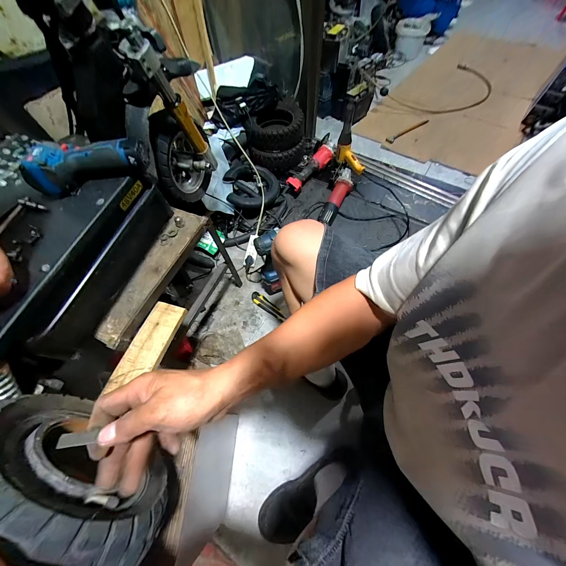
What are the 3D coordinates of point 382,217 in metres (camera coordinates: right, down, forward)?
(0.405, -0.267, 0.988)

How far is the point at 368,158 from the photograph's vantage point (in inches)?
45.65

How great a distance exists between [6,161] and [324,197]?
0.963 meters

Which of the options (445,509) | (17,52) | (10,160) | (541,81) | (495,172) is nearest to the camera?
(495,172)

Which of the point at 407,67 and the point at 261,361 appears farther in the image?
the point at 407,67

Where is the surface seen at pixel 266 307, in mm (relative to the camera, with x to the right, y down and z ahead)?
(-58, 90, 875)

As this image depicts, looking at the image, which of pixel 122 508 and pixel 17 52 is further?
pixel 17 52

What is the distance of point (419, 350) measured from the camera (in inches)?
12.31

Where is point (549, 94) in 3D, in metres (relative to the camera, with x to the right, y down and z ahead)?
(1.275, -0.899, 1.155)

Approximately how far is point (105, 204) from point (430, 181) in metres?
1.214

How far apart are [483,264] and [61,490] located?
46.0 cm

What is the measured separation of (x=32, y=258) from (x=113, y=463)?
1.113ft

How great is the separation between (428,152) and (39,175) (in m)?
1.594

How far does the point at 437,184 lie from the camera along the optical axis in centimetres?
107.4

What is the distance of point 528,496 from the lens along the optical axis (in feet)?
0.661

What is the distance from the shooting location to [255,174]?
109.1 centimetres

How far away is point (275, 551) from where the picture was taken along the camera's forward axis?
0.572 meters

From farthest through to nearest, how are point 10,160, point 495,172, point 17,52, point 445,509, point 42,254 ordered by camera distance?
point 17,52
point 10,160
point 42,254
point 445,509
point 495,172

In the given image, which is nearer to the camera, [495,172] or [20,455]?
[495,172]

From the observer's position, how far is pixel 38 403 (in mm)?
319

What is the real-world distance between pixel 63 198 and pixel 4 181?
0.983 ft

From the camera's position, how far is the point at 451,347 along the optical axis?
10.81 inches

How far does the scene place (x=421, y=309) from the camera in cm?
27.8
